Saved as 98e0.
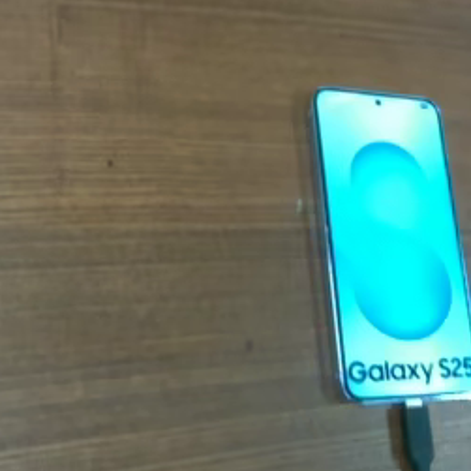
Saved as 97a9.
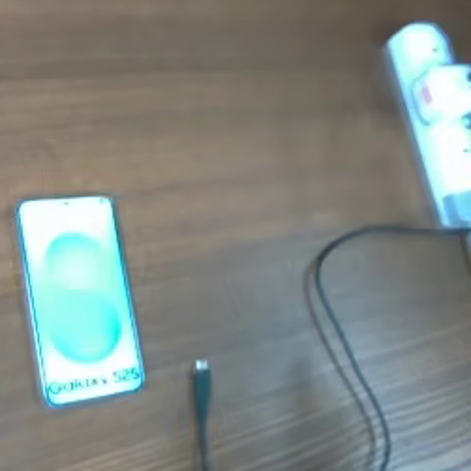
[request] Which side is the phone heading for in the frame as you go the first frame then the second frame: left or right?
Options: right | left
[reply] left
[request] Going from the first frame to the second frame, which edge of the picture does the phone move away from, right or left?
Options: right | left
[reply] right
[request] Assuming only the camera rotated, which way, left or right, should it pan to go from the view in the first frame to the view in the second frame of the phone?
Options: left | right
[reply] right
